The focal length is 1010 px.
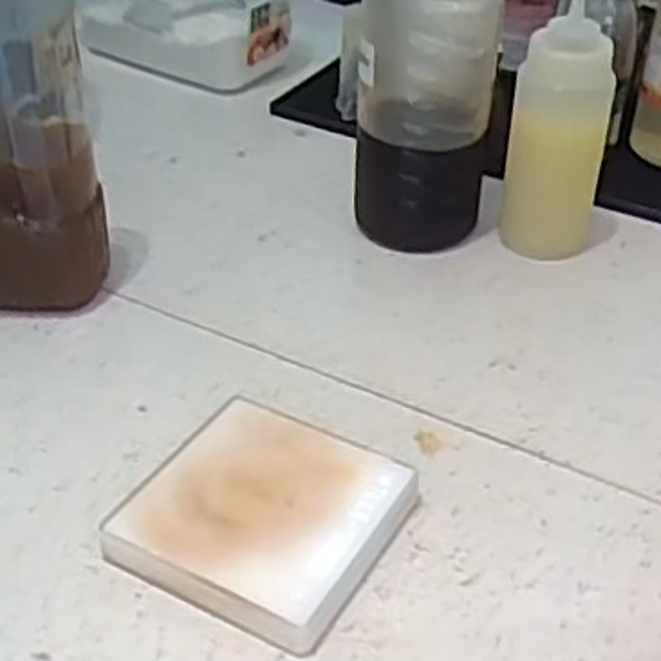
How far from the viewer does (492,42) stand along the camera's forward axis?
67.3 centimetres

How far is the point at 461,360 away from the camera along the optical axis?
0.64m

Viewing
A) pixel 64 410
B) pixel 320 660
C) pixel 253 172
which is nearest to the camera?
pixel 320 660

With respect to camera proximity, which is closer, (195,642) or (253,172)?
(195,642)

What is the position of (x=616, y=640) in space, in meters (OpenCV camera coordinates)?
(0.139, 0.150, 0.482)

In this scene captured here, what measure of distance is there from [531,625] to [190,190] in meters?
0.45

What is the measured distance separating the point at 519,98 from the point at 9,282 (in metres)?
0.35

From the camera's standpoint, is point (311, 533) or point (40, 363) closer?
point (311, 533)

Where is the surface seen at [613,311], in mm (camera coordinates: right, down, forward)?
(192, -13, 678)

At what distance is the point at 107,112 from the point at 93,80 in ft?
0.26

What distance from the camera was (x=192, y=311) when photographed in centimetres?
68.3

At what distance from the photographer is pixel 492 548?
20.70 inches

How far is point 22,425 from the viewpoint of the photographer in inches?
23.28

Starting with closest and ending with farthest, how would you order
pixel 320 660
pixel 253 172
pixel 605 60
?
pixel 320 660
pixel 605 60
pixel 253 172

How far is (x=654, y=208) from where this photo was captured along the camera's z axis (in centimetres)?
78.1

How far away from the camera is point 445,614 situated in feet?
1.62

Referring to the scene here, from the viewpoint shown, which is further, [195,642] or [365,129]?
[365,129]

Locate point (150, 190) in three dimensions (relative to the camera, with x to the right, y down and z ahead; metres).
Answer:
(-0.139, -0.108, 0.793)

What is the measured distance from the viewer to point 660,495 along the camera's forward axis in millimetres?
558

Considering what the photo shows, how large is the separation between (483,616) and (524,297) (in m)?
0.26

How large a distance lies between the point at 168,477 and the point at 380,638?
137 mm

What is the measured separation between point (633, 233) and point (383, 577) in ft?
1.24

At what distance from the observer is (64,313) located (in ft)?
2.18
